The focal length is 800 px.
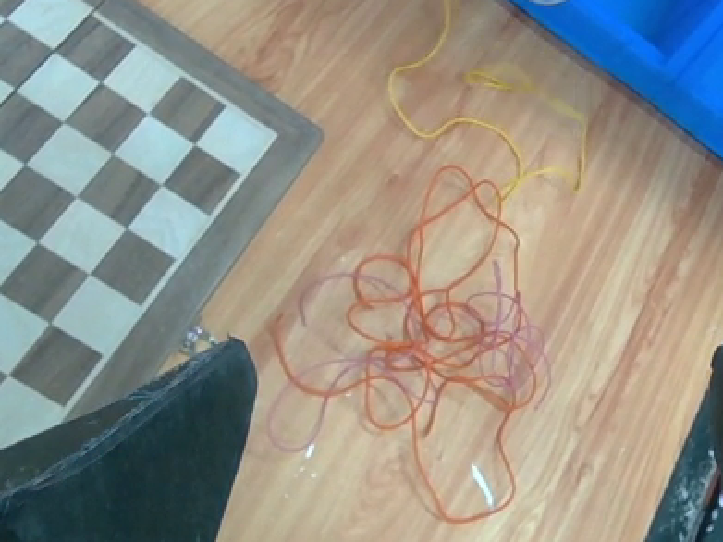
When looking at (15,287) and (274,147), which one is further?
(274,147)

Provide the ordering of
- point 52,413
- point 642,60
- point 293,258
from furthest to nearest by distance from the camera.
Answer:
point 642,60 → point 293,258 → point 52,413

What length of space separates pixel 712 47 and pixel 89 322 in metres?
0.42

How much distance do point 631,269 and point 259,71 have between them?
28.2 cm

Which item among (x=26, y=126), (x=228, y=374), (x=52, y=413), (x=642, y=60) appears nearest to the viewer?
(x=228, y=374)

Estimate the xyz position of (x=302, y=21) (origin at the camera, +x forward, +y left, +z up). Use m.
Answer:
(0.535, 0.037, 0.164)

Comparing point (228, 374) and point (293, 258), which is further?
point (293, 258)

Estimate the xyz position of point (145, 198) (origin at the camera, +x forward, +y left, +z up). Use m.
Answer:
(0.454, 0.114, 0.039)

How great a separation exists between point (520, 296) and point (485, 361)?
0.168 ft

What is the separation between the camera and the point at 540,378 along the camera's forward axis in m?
0.50

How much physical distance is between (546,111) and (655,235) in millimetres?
120

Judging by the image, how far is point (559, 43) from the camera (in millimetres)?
581

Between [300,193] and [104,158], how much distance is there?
11.1cm

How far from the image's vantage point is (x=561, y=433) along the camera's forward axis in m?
0.50

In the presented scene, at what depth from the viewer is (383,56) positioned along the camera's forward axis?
0.54m

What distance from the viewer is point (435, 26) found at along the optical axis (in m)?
0.56

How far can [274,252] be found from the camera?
0.49 metres

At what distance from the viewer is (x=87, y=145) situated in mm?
454

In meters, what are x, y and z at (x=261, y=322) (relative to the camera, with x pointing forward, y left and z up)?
(0.474, 0.055, -0.030)

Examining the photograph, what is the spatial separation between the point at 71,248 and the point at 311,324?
0.13 meters

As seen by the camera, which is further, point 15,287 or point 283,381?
point 283,381

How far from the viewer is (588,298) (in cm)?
52.9

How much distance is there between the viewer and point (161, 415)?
0.366ft
